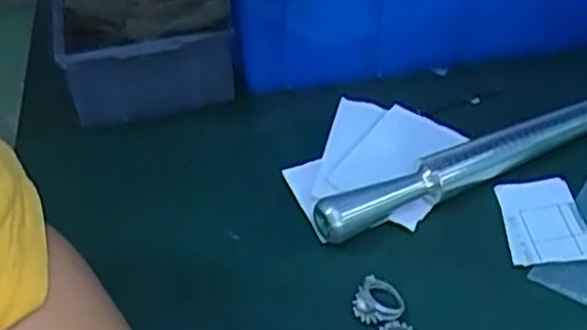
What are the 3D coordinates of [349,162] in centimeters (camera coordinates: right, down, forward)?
(2.9, -0.1, 38.3)

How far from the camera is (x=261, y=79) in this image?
426 mm

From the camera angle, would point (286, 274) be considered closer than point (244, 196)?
Yes

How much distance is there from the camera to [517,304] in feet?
1.067

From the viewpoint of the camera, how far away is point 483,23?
423mm

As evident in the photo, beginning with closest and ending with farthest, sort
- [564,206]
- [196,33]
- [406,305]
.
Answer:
1. [406,305]
2. [564,206]
3. [196,33]

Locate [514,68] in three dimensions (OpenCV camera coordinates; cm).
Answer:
(13.0, -5.7, 43.3)

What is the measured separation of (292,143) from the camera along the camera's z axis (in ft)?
1.292

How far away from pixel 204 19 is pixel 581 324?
0.779 feet

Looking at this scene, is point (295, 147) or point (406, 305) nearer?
point (406, 305)

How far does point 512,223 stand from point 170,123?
0.205m

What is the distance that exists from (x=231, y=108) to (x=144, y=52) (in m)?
0.061

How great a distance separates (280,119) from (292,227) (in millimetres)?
78

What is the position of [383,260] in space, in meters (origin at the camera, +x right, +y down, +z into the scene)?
(0.042, 0.045, 0.343)

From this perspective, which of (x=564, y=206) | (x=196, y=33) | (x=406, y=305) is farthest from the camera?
(x=196, y=33)

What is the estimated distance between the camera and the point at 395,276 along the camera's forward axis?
1.101ft

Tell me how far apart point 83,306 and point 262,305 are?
0.099 metres

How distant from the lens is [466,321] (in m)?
0.320

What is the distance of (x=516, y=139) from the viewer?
1.229 ft

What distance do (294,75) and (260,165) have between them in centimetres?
7.4

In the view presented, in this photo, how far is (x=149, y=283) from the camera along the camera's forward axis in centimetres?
36.9

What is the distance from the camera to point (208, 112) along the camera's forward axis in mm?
440

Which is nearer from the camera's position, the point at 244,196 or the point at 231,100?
the point at 244,196
